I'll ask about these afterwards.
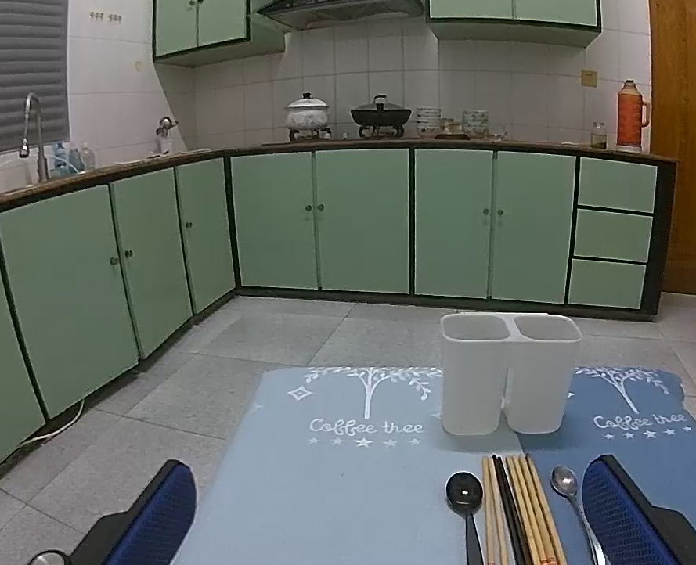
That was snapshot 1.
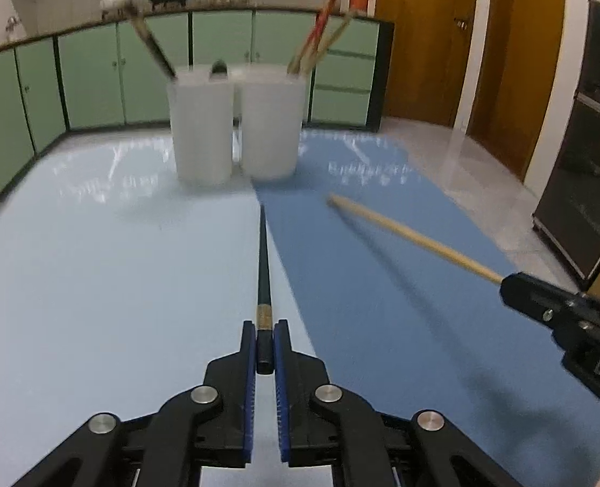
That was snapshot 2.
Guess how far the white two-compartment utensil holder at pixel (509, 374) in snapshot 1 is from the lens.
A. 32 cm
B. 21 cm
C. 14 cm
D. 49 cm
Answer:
D.
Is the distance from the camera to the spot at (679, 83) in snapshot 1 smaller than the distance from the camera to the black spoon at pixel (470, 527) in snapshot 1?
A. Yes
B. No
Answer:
B.
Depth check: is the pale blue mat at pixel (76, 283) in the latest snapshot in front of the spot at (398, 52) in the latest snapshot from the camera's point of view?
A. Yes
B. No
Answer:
A.
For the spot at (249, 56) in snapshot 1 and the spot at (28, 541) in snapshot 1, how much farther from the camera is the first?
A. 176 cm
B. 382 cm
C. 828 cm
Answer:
A.
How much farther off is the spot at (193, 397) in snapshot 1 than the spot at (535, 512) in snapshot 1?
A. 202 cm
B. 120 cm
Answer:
B.
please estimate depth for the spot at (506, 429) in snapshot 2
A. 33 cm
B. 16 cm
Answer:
B.
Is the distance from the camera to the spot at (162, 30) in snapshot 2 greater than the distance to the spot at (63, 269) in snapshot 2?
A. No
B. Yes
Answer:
B.
